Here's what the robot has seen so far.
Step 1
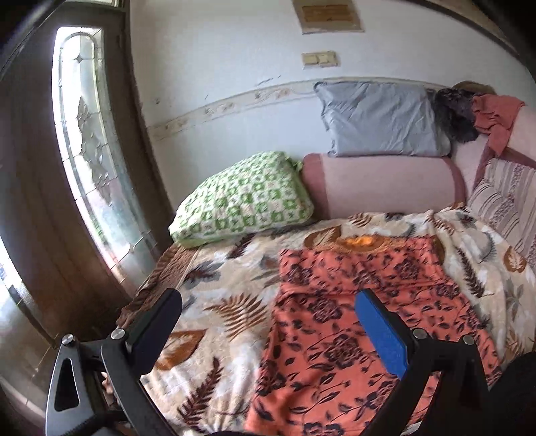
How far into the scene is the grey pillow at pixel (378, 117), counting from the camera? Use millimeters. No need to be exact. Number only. 713
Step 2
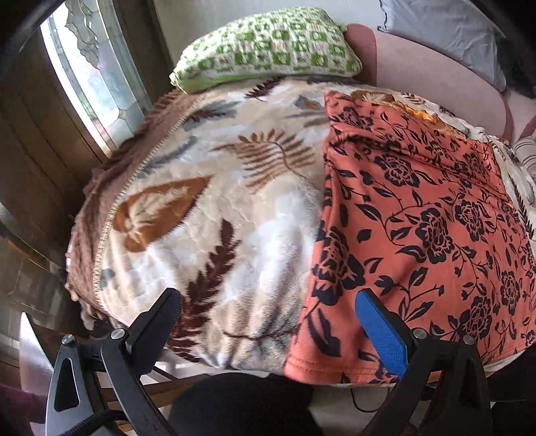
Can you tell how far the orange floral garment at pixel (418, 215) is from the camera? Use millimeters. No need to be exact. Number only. 199
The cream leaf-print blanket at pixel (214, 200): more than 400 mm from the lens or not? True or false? false
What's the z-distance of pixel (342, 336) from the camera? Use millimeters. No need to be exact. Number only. 140
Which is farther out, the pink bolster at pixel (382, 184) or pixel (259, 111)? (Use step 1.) pixel (259, 111)
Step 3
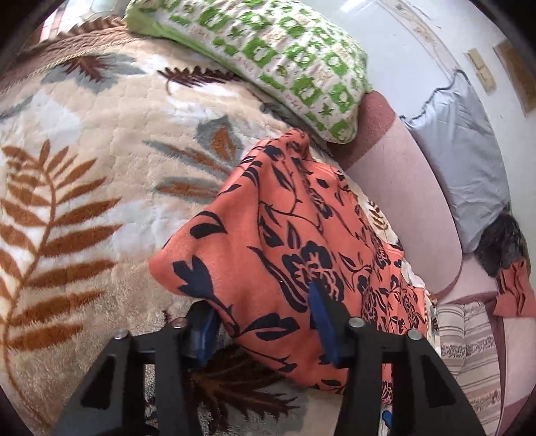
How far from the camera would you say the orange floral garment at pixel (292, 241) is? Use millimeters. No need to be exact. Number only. 151
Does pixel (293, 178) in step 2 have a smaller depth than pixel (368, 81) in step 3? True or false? true
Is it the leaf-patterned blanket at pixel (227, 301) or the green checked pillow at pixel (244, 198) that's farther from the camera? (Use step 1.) green checked pillow
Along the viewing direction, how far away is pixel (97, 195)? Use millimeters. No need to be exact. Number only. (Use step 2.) 280
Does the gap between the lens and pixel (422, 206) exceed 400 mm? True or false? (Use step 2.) false
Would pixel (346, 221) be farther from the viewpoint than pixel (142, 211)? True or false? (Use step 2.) false
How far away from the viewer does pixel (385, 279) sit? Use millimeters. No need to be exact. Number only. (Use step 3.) 267
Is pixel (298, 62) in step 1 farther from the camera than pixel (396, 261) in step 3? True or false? true
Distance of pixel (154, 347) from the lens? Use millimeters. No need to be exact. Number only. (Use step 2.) 71
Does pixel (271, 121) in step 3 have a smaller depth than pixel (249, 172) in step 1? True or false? true
